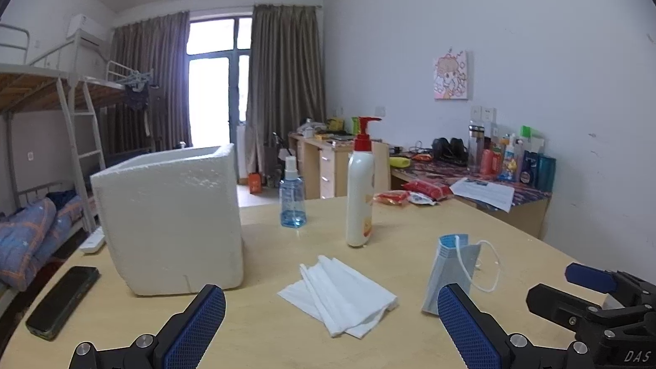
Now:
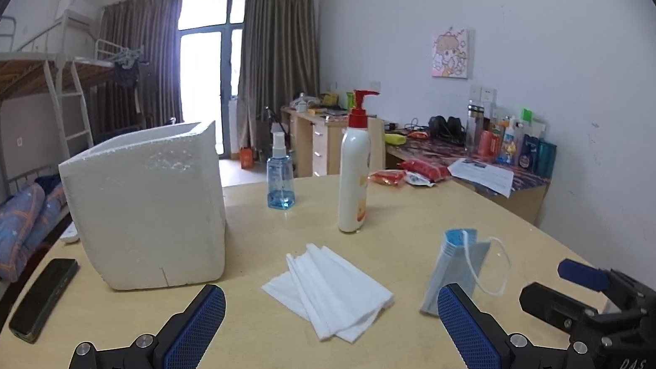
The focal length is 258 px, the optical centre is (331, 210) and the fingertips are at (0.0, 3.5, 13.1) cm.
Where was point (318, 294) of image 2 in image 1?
[330, 298]
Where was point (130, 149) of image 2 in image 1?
[162, 166]
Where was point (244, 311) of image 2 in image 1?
[262, 314]
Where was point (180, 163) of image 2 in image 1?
[208, 180]
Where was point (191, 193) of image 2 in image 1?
[217, 208]
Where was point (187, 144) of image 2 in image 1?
[214, 164]
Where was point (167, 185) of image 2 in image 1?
[194, 201]
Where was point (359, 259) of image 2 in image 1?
[366, 269]
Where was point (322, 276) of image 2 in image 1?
[333, 284]
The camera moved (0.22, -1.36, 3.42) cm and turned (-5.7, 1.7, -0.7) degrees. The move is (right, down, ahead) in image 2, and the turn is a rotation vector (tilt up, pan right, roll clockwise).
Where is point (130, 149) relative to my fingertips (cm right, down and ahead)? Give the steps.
In image 1: (162, 166)
Lens distortion: too large to triangulate
Estimated depth: about 17.2 cm
Right of the camera: about -17.8 cm
Down from the camera: about -5.4 cm
From the fingertips = (right, down, depth) - fingertips = (-17.8, -5.4, 17.2) - (0.0, 3.5, 13.1) = (-17.8, -8.9, 4.1) cm
Between the fingers? no
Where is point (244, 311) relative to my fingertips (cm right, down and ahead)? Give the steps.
In image 1: (262, 314)
Lens distortion: large, but it mostly cancels out here
Corrected for the turn = (262, 314) rotated by (5.7, -1.7, 0.7) degrees = (255, 285)
Shift in y = 285 - 311 = -26 px
Pixels from centre = 285 - 210 = 75 px
Depth = (focal length * move down - pixels from centre * move ahead) / shift = (258 * (-1.36) - 75 * 3.42) / (-26) = (-350.88 - 256.5) / (-26) = -607.38 / (-26) = 23.4 cm
Right of the camera: about -8.7 cm
Down from the camera: about 10.1 cm
From the fingertips = (right, down, depth) - fingertips = (-8.7, 10.1, 23.4) - (0.0, 3.5, 13.1) = (-8.7, 6.6, 10.3) cm
Between the fingers? no
